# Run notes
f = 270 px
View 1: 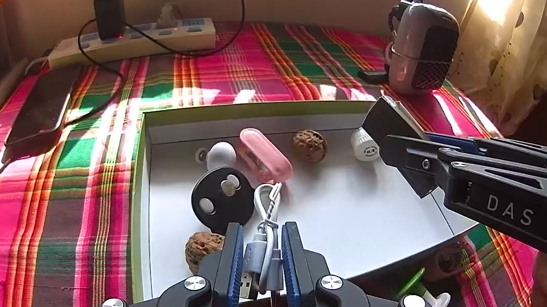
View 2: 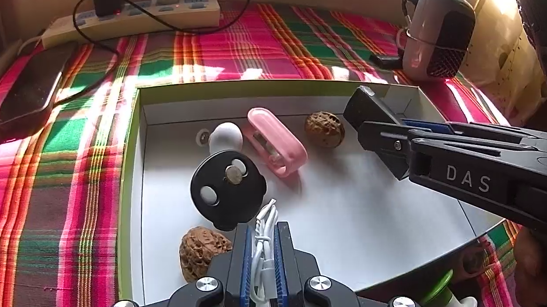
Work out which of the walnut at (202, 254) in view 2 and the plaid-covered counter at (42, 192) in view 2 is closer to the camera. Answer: Looking at the walnut at (202, 254) in view 2 and the plaid-covered counter at (42, 192) in view 2, the camera sits closer to the walnut.
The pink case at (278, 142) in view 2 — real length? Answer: End to end, the pink case at (278, 142) in view 2 spans about 1.9 inches.
